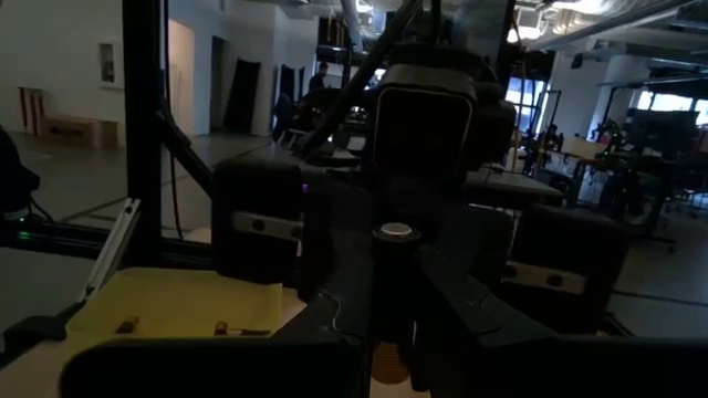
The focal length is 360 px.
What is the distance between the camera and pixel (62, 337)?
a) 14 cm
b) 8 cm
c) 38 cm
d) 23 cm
c
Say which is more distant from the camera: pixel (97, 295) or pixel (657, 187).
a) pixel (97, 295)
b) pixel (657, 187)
b
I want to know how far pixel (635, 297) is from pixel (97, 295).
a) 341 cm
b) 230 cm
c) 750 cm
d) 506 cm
a
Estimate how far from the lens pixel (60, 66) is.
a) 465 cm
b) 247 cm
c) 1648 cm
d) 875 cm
a
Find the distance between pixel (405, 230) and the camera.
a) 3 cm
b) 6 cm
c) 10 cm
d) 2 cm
c
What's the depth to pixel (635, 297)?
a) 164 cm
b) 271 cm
b
